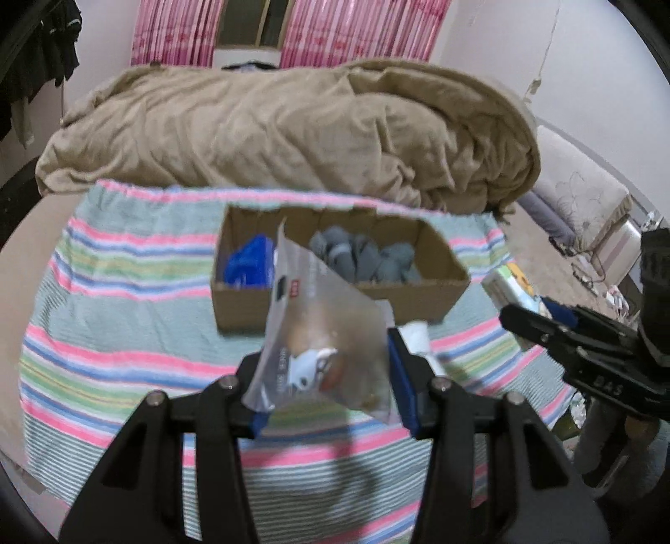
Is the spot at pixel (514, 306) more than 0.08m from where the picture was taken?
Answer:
yes
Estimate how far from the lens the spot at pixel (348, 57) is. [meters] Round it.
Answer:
1.94
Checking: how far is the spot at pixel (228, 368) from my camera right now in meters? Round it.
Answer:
0.20
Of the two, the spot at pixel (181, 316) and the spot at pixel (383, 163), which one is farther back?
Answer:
spot at pixel (383, 163)
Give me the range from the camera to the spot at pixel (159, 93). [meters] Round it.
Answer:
0.36
